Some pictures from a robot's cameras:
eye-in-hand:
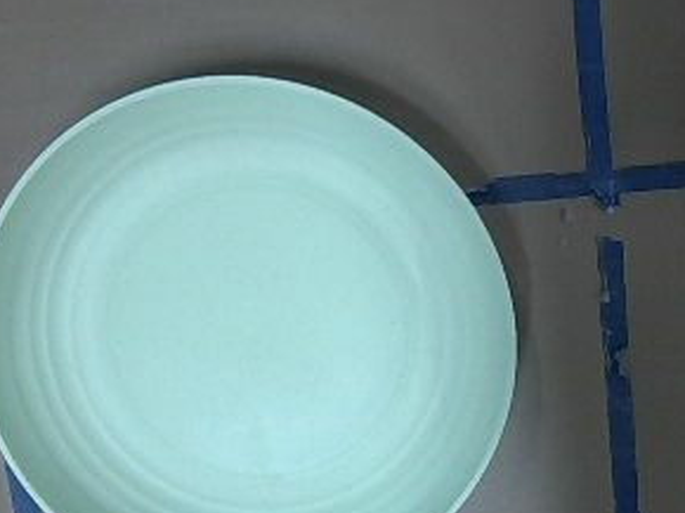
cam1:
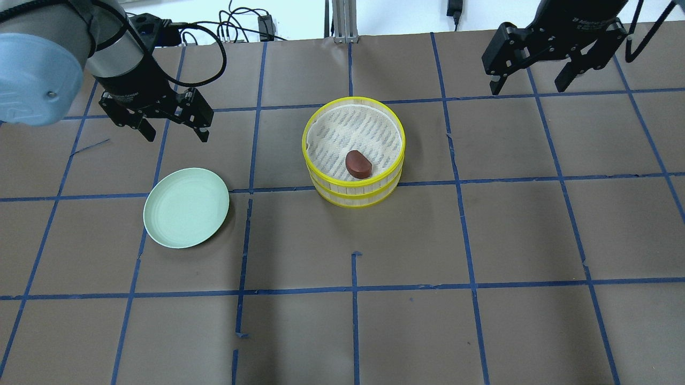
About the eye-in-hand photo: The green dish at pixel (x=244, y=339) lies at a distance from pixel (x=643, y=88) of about 18.2 cm.
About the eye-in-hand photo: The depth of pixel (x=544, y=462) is 43.6 cm.
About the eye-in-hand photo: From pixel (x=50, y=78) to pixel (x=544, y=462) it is 24.2 cm.
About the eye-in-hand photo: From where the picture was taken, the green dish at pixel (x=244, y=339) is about 43.7 cm away.
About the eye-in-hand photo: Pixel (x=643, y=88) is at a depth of 40.4 cm.
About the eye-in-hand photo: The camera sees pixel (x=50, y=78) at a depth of 43.2 cm.
